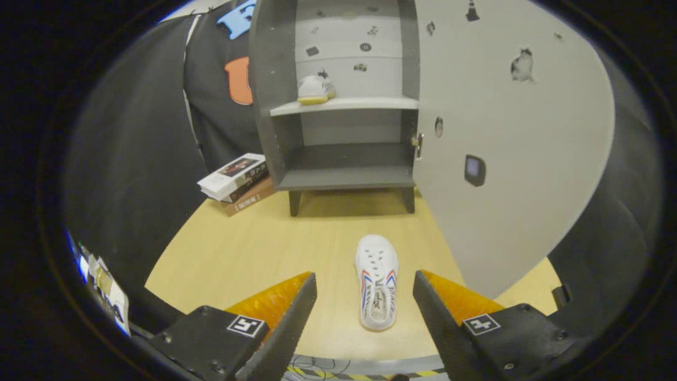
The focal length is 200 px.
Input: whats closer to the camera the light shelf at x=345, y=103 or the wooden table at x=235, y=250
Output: The light shelf.
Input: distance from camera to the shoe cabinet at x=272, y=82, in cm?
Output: 41.5 centimeters.
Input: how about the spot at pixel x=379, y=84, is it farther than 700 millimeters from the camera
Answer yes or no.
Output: No.
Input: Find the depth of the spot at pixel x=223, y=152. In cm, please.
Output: 80.5 centimeters.
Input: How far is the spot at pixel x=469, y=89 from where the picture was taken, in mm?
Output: 179 millimeters.
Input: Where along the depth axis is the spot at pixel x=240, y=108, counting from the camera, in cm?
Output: 68.9 centimeters.
